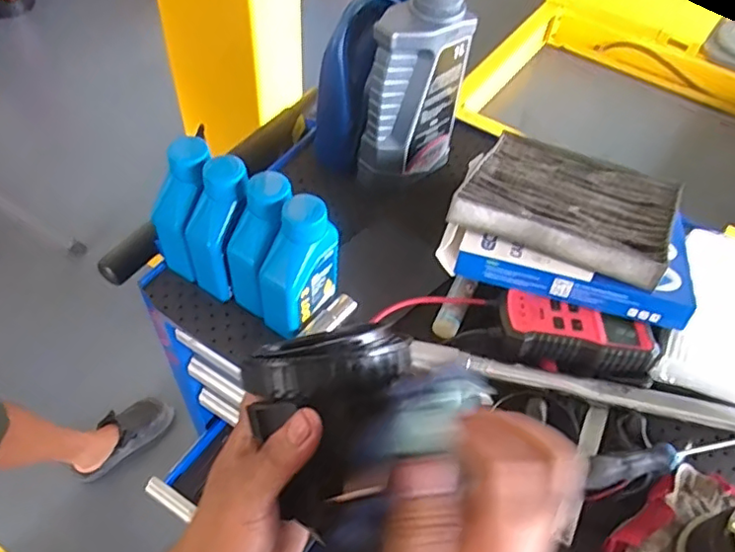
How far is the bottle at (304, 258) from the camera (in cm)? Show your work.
Edges: (324, 202), (276, 333)
Physical size ≈ 13.2 cm
Apparent size = √((324 − 276)² + (333 − 202)²) = 140 px
Focal length ≈ 590 px
Depth = focal length × physical size / apparent size = 590 × 13.2 / 140 = 55.6 cm
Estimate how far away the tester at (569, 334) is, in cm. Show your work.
Edges: (499, 319), (656, 359)
Physical size ≈ 15.8 cm
Apparent size = √((656 − 499)² + (359 − 319)²) = 162 px
Depth = focal length × physical size / apparent size = 590 × 15.8 / 162 = 57.5 cm
